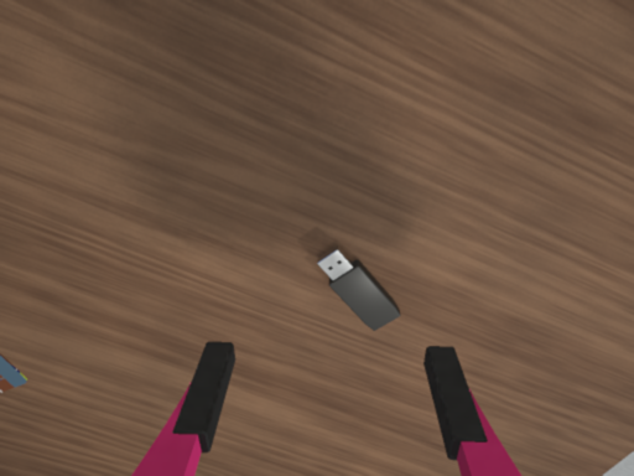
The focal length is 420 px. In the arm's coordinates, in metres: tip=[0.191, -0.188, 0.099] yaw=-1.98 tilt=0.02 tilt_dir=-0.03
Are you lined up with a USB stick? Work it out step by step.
USB stick: at (358, 289)
Going straight down, the gripper lands at: (330, 263)
Error right in the image ≈ 0.014 m
Error up in the image ≈ -0.014 m
Image right, in the arm's axes = (cos(yaw), sin(yaw)) = (cos(-1.98), sin(-1.98)) = (-0.398, -0.917)
Image up, in the arm's axes = (-sin(yaw), cos(yaw)) = (0.917, -0.398)
Move = error right × image right + error up × image up = 0.014 × (-0.398, -0.917) + (-0.014) × (0.917, -0.398) = (-0.018, -0.007) m
New position = tip + move = (0.191, -0.188) + (-0.018, -0.007) = (0.173, -0.195) m
Distance to move = √((-0.018)² + (-0.007)²) = 0.019 m
Lined up (within 0.02 m)? 0.019 < 0.02, so yes
